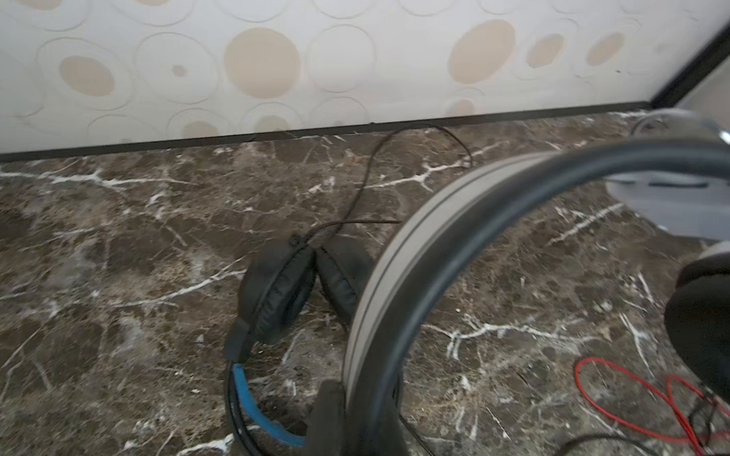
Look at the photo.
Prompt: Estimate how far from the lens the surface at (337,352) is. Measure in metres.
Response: 0.401 metres

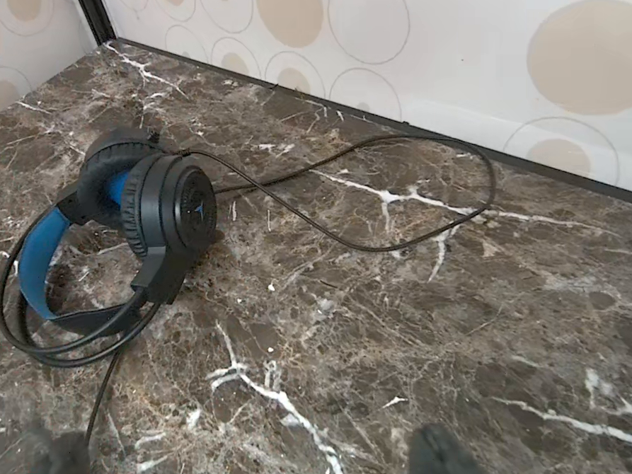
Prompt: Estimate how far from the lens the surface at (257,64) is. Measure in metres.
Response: 0.676 metres

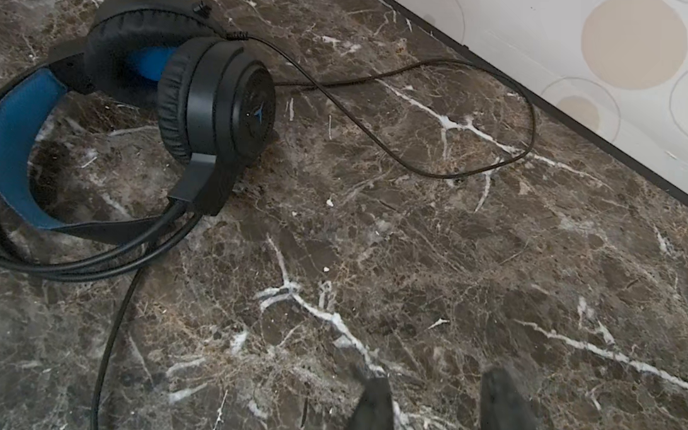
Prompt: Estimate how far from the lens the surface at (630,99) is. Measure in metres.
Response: 0.410 metres

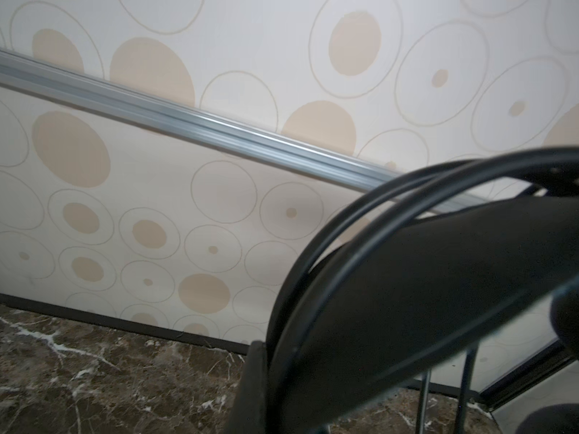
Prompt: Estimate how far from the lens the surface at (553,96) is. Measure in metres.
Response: 0.324 metres

